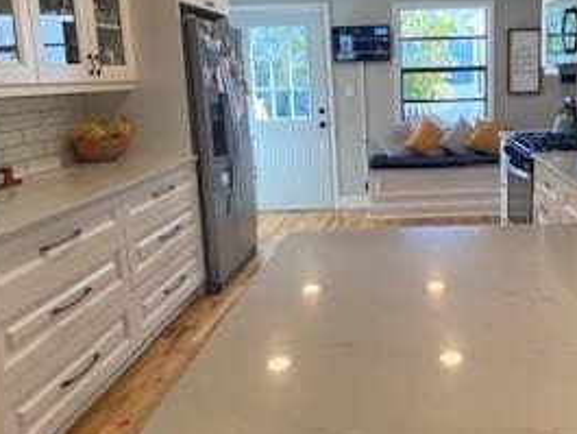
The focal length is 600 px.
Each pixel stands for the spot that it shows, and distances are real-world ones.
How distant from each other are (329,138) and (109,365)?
3470 millimetres

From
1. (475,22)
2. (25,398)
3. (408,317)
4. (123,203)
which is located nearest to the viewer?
(408,317)

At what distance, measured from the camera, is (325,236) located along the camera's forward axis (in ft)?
5.08

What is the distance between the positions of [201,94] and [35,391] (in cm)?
188

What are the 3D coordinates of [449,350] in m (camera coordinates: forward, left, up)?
(0.89, -0.25, -0.20)

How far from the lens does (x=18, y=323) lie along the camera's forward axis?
2.29 m

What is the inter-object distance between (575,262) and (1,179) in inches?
101

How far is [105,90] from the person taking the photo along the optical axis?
3.48m

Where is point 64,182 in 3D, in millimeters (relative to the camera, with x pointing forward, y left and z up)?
(3066, 980, 177)

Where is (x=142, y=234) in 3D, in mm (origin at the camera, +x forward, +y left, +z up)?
(3171, 661, -69)

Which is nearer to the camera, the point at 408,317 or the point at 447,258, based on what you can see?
the point at 408,317

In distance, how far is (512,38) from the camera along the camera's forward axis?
5.35 metres

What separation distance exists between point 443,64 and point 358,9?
0.96 metres

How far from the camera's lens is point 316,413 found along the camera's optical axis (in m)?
0.78

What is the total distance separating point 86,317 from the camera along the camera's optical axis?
2715 mm

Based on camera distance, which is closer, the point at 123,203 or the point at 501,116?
the point at 123,203

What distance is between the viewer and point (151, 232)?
3268 mm

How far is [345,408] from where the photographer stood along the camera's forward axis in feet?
2.57

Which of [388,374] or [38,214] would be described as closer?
[388,374]

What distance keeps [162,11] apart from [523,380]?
10.8 feet

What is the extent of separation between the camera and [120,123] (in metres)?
3.71

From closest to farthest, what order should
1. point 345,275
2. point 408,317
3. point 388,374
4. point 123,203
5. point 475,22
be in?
point 388,374
point 408,317
point 345,275
point 123,203
point 475,22

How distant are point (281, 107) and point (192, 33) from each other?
2.35 meters
